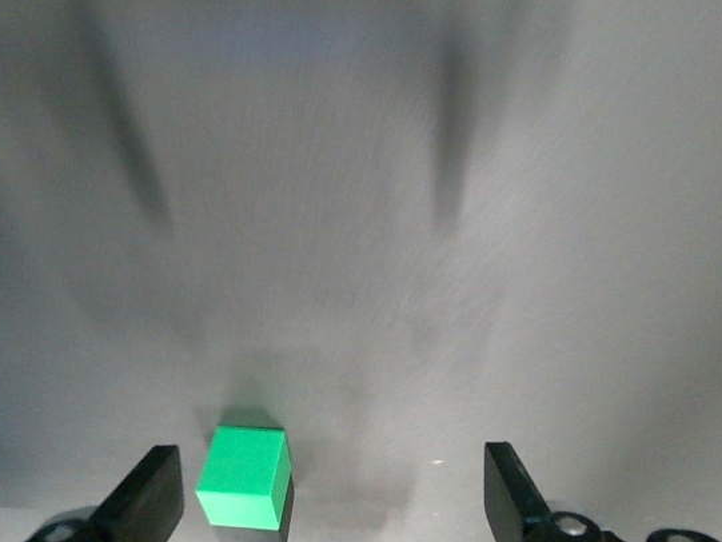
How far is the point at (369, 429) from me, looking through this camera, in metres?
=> 0.246 m.
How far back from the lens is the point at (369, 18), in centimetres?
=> 12.6 cm.
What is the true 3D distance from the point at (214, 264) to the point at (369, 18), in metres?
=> 0.097 m.
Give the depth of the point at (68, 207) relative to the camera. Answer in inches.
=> 6.6 in.
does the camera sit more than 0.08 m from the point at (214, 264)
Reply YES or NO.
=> YES.
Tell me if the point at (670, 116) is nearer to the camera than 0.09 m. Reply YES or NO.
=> NO.
